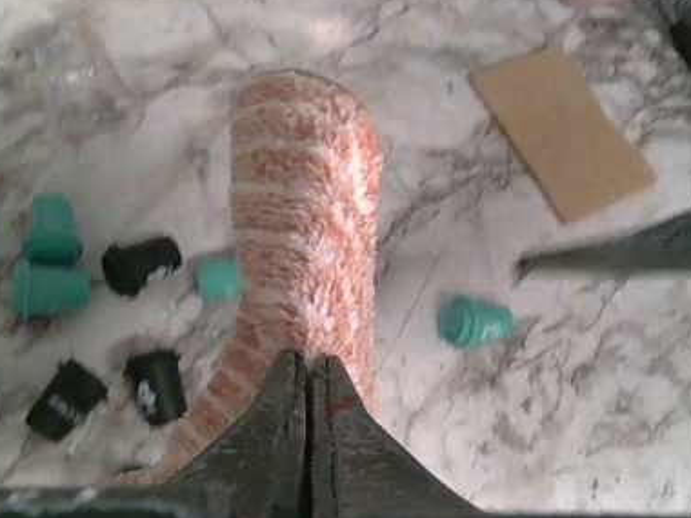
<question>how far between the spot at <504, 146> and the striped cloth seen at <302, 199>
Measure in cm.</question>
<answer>Roughly 44.1cm.</answer>
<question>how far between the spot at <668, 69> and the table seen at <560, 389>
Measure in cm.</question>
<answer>Roughly 34.3cm.</answer>
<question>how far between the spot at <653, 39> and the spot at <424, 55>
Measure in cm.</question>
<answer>Roughly 23.9cm.</answer>
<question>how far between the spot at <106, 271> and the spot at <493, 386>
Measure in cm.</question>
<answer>Roughly 27.1cm.</answer>
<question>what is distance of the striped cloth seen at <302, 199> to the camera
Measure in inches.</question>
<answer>Roughly 6.7in.</answer>
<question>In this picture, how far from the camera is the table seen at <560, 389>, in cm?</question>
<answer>Roughly 50.8cm.</answer>
